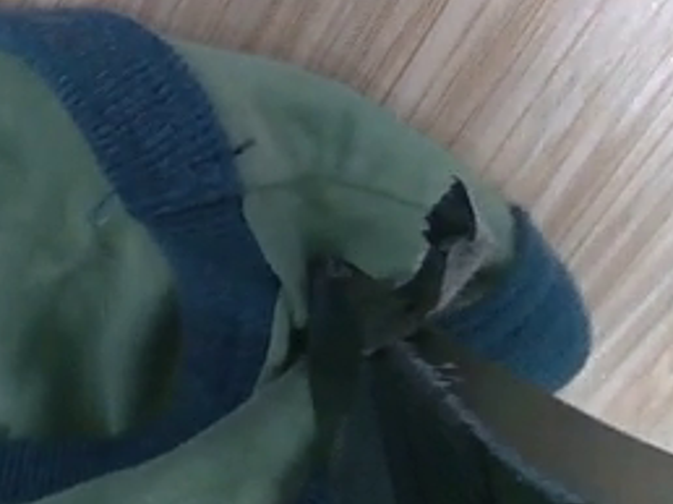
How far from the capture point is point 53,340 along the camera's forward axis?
16.1 cm

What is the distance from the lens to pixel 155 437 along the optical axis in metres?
0.161

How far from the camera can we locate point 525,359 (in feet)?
0.487

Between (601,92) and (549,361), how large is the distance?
0.123 feet

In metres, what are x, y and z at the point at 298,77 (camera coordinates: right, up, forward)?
(-0.005, 0.024, 0.142)

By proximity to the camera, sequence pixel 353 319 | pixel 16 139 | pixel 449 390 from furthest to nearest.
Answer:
pixel 16 139 → pixel 353 319 → pixel 449 390

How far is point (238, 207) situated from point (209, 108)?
14 millimetres

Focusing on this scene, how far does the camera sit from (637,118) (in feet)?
0.471

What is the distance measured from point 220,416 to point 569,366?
0.167 feet

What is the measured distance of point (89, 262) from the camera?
156 millimetres

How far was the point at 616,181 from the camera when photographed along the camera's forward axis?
0.147 m

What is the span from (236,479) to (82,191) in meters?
0.050

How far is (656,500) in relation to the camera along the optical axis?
2.87 inches

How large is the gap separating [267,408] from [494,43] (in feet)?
0.203

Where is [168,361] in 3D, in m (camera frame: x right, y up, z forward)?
(-0.026, -0.017, 0.159)

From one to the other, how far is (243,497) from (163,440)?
1.5 centimetres

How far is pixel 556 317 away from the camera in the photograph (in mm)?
149

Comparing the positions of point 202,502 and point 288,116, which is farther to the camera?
point 202,502

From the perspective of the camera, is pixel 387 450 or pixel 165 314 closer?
pixel 387 450

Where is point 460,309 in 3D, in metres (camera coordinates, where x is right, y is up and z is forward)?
(0.016, -0.007, 0.143)

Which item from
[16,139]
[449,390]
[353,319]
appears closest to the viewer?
[449,390]

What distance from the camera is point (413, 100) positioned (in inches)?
5.76

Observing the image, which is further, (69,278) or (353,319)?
(69,278)
